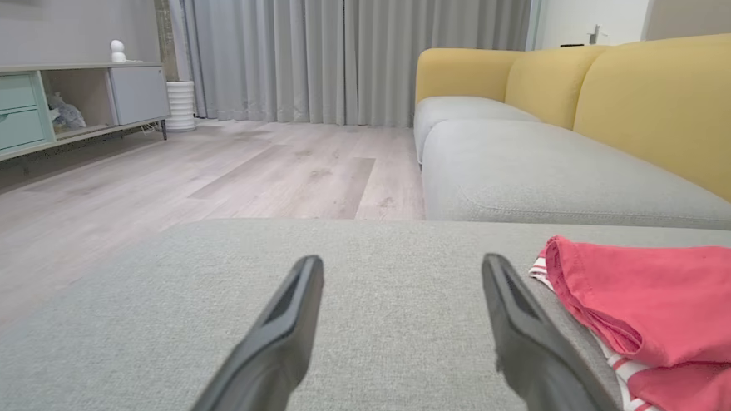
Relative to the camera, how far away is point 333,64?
3634 millimetres

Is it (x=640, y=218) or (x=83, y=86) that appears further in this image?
(x=83, y=86)

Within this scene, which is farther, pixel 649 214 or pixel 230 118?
pixel 230 118

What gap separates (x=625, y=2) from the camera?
1.826 meters

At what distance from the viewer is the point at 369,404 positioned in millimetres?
225

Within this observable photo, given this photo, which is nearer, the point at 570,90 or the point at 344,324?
the point at 344,324

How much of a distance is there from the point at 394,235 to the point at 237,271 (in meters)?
0.168

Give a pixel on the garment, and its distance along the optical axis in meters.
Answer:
(698,317), 0.238 meters

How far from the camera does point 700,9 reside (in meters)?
1.319

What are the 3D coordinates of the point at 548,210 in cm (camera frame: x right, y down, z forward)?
(31.2, 0.7, 67.2)

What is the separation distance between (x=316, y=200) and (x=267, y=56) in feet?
7.878

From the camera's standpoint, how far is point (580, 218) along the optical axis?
2.177 feet

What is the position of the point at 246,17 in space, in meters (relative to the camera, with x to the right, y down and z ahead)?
(-0.993, -1.582, 3.602)

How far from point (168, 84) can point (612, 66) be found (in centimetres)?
277.6

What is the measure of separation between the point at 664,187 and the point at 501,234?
19.93 inches

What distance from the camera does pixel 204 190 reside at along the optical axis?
182.6 cm

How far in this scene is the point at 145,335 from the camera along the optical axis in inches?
11.55

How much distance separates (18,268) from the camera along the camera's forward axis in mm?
1168
